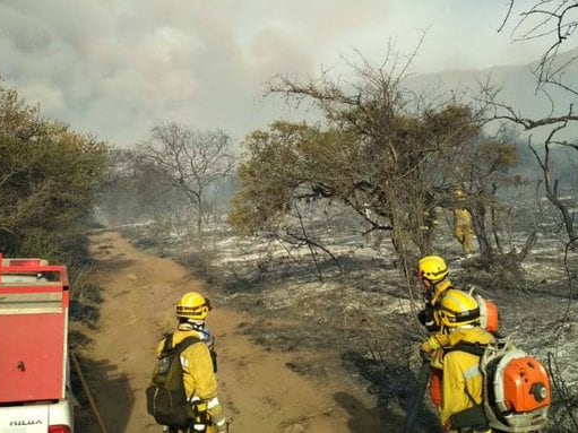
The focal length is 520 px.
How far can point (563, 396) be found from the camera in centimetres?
644

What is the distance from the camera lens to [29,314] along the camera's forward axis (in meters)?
4.48

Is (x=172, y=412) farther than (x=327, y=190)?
No

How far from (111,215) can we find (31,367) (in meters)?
67.1

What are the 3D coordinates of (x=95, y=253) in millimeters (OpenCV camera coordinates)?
(-11160, 2152, 29772)

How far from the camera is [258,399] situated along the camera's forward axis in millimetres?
8175

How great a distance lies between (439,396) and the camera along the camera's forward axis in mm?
3813

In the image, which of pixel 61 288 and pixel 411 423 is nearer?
pixel 61 288

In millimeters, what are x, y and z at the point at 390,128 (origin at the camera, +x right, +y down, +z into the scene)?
(1841, -1601, 9587)

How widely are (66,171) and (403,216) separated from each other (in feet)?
40.8

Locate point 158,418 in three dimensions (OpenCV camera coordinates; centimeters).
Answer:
(-107, 167, 428)

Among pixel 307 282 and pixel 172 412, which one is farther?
pixel 307 282

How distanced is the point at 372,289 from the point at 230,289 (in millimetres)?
5196

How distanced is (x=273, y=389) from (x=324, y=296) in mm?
5889

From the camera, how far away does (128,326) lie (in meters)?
13.6

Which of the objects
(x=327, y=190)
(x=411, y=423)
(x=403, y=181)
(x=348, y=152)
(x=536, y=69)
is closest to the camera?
(x=536, y=69)

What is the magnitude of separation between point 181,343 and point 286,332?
296 inches

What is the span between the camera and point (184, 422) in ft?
14.0

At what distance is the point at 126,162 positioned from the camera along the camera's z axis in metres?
42.0

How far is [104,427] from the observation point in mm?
6990

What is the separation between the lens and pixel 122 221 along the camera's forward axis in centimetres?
6875

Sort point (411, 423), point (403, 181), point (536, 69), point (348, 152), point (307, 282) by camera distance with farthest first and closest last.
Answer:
point (307, 282) → point (348, 152) → point (403, 181) → point (411, 423) → point (536, 69)

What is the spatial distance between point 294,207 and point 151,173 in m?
28.5
